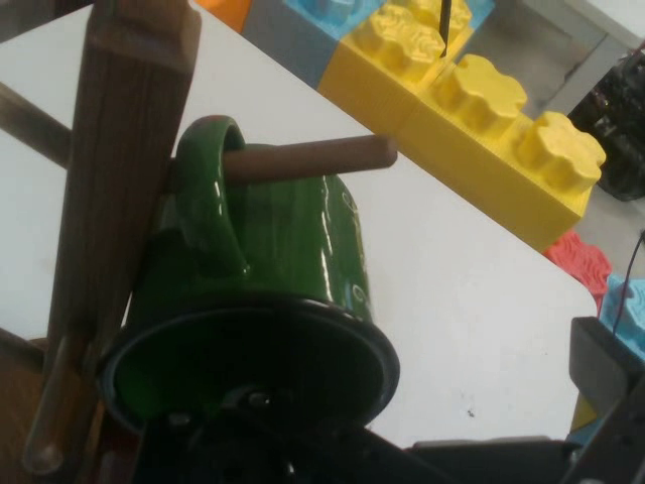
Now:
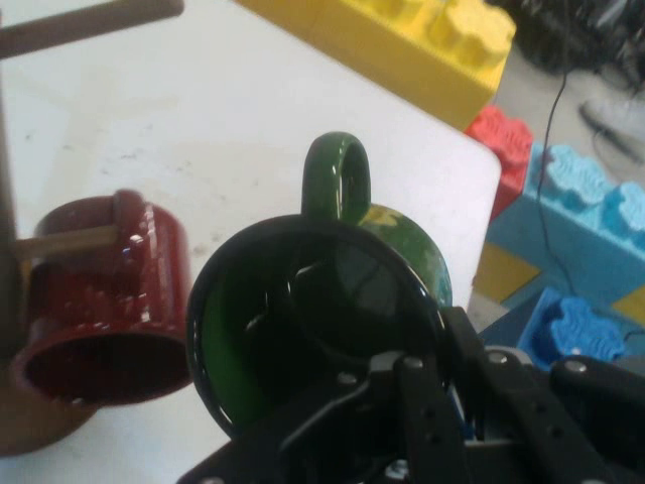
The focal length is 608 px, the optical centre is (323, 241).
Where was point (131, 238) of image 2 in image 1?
hidden
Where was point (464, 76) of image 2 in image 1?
[549, 198]
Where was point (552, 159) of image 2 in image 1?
[631, 295]
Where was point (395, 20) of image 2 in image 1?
[483, 134]
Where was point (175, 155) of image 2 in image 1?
hidden
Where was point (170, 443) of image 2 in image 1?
out of view
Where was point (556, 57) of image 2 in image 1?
[626, 182]
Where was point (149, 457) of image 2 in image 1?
out of view
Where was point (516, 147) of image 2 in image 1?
[593, 277]
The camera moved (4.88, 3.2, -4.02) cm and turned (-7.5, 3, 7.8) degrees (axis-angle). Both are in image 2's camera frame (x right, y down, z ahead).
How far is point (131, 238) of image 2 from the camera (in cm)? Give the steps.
Match in image 1: hidden, so can't triangulate
Depth by eye ~ 30.3 cm
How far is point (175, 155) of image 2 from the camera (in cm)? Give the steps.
Match in image 1: hidden, so can't triangulate
Depth by eye ~ 53.2 cm
